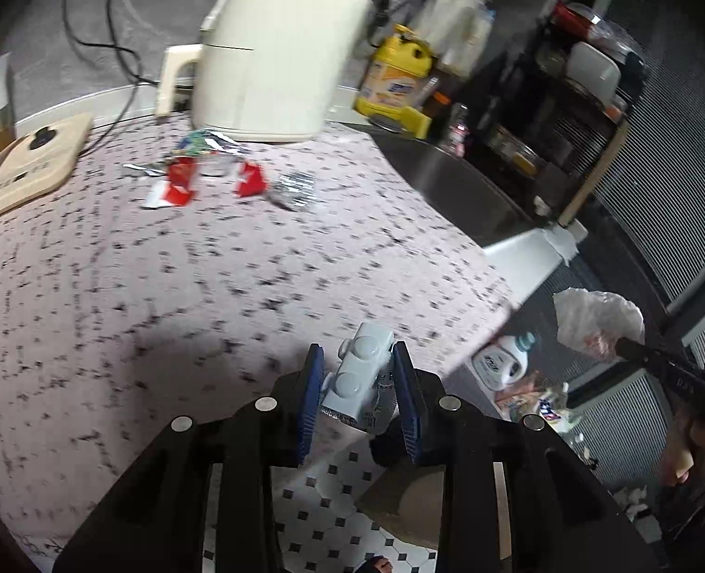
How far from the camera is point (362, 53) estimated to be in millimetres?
494

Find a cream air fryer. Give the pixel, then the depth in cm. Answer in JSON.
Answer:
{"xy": [268, 61], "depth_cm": 24.4}

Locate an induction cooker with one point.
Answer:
(33, 164)

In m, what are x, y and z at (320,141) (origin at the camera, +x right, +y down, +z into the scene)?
(-0.049, -0.222, 0.394)

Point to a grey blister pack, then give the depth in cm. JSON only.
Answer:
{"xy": [357, 377], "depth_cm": 10.7}

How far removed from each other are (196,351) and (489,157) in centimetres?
70.5

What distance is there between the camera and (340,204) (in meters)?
0.313

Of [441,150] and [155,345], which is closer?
[155,345]

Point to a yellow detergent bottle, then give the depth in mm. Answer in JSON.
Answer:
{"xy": [393, 80], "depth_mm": 520}

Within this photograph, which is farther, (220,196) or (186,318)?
(220,196)

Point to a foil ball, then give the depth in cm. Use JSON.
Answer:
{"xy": [294, 192], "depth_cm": 25.3}

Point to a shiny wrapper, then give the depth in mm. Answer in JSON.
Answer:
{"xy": [208, 144], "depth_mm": 265}

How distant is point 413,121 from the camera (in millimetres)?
594

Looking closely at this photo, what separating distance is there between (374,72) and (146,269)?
0.613 m

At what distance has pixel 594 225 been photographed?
572 millimetres

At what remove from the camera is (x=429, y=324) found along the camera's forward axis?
0.243 m

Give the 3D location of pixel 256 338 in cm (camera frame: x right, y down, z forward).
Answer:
(-6.5, 3.5, 18.3)

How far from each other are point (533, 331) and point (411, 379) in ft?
3.117

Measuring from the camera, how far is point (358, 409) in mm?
103

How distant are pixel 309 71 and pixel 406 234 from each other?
242mm

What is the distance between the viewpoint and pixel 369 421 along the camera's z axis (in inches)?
4.29

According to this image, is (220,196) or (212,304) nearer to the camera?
(212,304)

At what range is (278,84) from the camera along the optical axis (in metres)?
0.274
